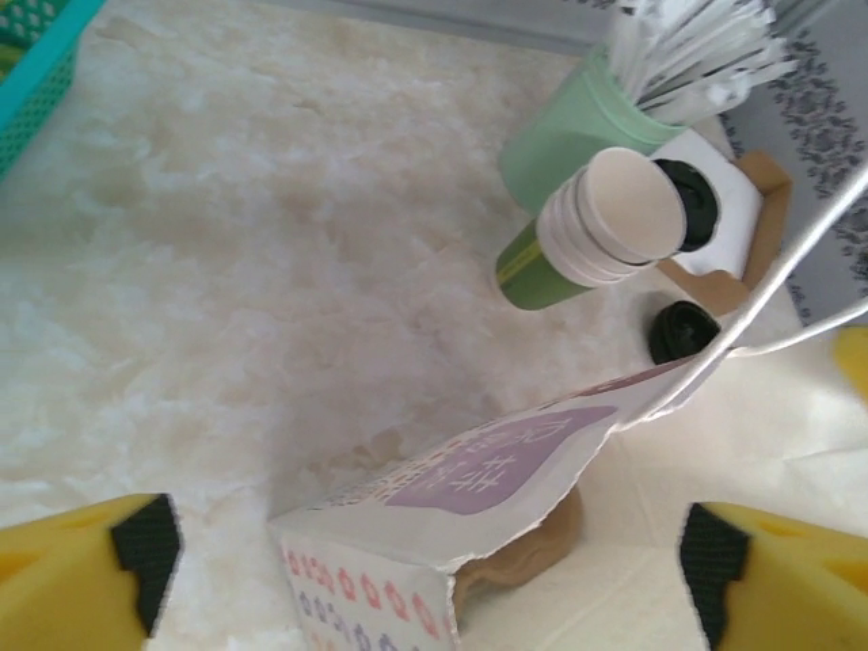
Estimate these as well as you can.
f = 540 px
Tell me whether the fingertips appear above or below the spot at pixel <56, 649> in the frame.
above

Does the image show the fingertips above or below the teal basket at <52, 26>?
below

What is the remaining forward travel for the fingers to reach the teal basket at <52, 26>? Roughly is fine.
27 centimeters

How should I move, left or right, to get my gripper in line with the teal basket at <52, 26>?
left

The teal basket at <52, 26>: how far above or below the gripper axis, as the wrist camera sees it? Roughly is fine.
up 10 centimeters

